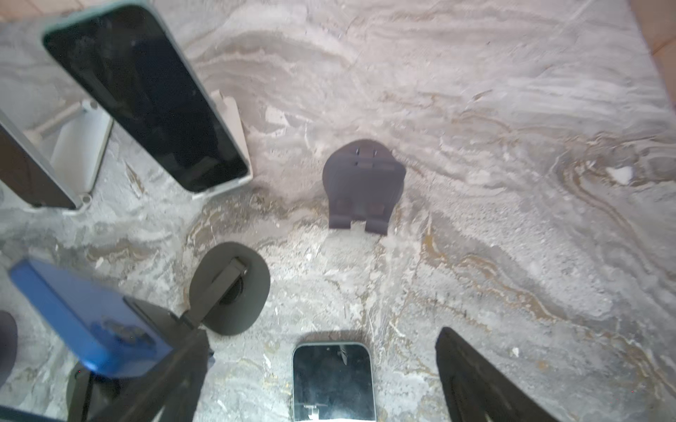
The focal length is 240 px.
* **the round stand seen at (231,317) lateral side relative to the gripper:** left
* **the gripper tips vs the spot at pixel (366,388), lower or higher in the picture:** higher
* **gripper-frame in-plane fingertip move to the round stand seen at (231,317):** left: 8.8cm / down: 11.3cm
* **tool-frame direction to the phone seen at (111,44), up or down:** up
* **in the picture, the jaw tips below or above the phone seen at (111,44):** below
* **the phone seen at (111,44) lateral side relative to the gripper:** left
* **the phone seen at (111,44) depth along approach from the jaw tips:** 11.6cm
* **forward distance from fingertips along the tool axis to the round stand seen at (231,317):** 10.5cm
